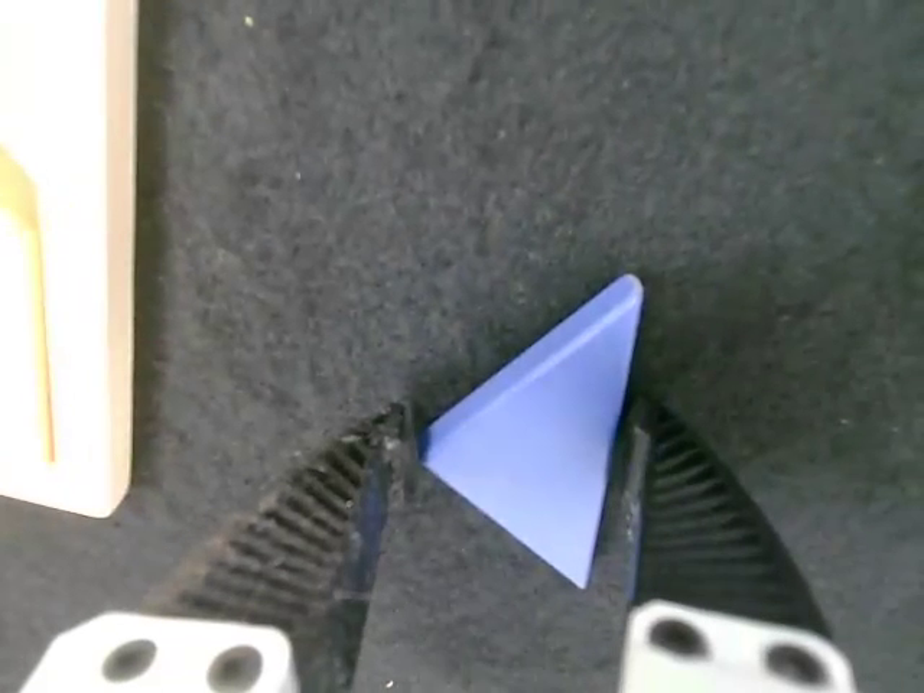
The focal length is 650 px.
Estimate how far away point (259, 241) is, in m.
0.11
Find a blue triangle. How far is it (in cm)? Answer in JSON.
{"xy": [524, 446], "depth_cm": 12.0}
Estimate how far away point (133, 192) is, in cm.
10.4
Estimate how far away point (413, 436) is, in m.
0.12
